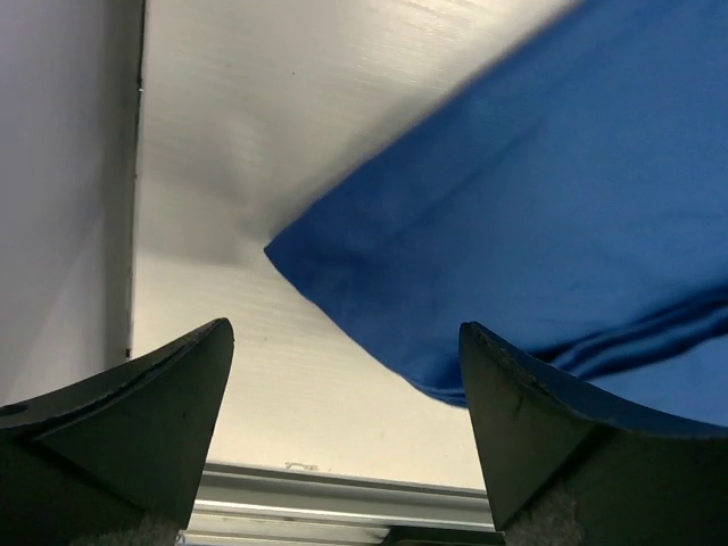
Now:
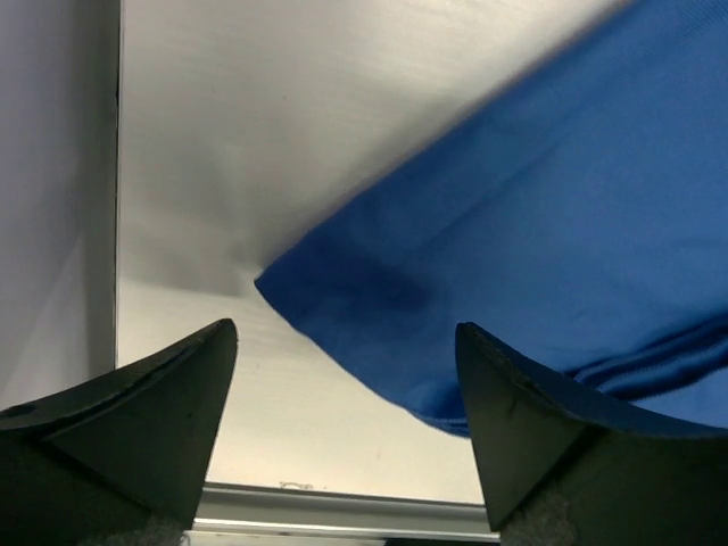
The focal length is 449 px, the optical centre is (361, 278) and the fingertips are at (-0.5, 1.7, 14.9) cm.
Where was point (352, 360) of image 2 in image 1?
[356, 329]
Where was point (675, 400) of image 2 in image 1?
[667, 371]
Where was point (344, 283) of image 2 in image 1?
[348, 252]
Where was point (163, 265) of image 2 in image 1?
[178, 238]
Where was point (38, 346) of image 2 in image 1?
[54, 328]
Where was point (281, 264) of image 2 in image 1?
[289, 234]
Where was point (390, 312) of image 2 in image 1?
[391, 281]
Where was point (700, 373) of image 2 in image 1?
[691, 344]
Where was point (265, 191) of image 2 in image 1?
[272, 165]
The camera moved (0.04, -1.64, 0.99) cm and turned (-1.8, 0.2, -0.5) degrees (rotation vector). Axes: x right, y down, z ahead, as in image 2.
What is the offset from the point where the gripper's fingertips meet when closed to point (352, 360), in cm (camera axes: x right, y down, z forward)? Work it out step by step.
Same point in image 1: (356, 329)
Lens distortion: small
With the camera's turn undone = (356, 329) rotated by (1.8, -0.2, 0.5) degrees = (354, 315)
Disparity in y = 315 - 360 = -45 px
Pixels from centre = 315 - 278 = 37 px
Depth = (focal length * move down - pixels from centre * move ahead) / disparity = (449 * (-1.64) - 37 * 0.99) / (-45) = (-736.36 - 36.63) / (-45) = -772.99 / (-45) = 17.2 cm
Right of the camera = (x - centre x) * depth / focal length = (352 - 361) * 17.2 / 449 = -0.3 cm
Down from the camera = (y - centre y) * depth / focal length = (360 - 278) * 17.2 / 449 = 3.1 cm
Offset = (right, down, depth) - fingertips = (-0.3, 3.1, 17.2) - (-0.5, 1.7, 14.9) = (0.2, 1.4, 2.3) cm
Between the fingers? no
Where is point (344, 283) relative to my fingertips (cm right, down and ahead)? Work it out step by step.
Same point in image 1: (348, 252)
Lens distortion: small
With the camera's turn undone = (348, 252) rotated by (1.8, -0.2, 0.5) degrees = (347, 238)
Disparity in y = 238 - 283 = -45 px
Pixels from centre = 238 - 278 = -40 px
Depth = (focal length * move down - pixels from centre * move ahead) / disparity = (449 * (-1.64) - (-40) * 0.99) / (-45) = (-736.36 - (-39.6)) / (-45) = -696.76 / (-45) = 15.5 cm
Right of the camera = (x - centre x) * depth / focal length = (344 - 361) * 15.5 / 449 = -0.6 cm
Down from the camera = (y - centre y) * depth / focal length = (283 - 278) * 15.5 / 449 = 0.2 cm
Offset = (right, down, depth) - fingertips = (-0.6, 0.2, 15.5) - (-0.5, 1.7, 14.9) = (-0.1, -1.5, 0.6) cm
Between the fingers? no
